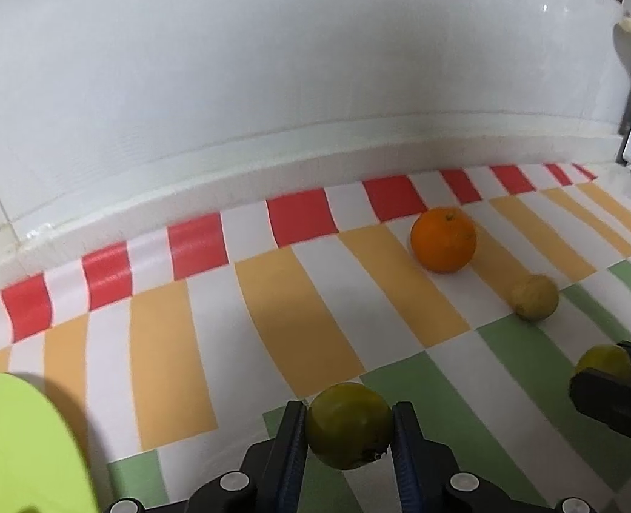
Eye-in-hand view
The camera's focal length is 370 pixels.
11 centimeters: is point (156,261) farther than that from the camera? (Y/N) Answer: Y
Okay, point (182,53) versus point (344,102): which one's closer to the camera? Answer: point (182,53)
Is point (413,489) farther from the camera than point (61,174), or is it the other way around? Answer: point (61,174)
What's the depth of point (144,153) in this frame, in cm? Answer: 22.5 centimeters
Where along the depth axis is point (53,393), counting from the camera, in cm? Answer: 16.1 centimeters
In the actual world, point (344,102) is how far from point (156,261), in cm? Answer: 17.4 centimeters
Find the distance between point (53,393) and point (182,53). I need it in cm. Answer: 21.1 centimeters
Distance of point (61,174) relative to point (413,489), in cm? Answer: 25.9 centimeters
